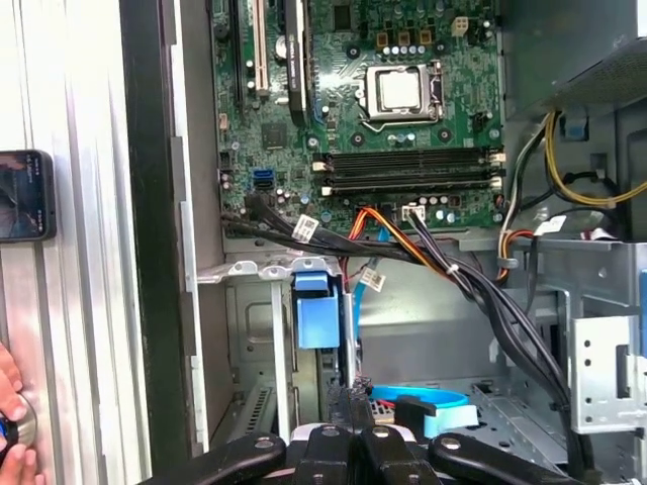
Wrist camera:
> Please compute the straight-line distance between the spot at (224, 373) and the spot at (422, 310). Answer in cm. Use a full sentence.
The segment joining the spot at (224, 373) and the spot at (422, 310) has a length of 18.1 centimeters.
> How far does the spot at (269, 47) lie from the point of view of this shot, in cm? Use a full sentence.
The camera is separated from the spot at (269, 47) by 33.6 centimeters.
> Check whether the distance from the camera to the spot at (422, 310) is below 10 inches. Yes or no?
no
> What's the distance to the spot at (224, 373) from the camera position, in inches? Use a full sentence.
Measured from the camera, the spot at (224, 373) is 12.9 inches away.
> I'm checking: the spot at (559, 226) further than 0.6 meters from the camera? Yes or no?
no
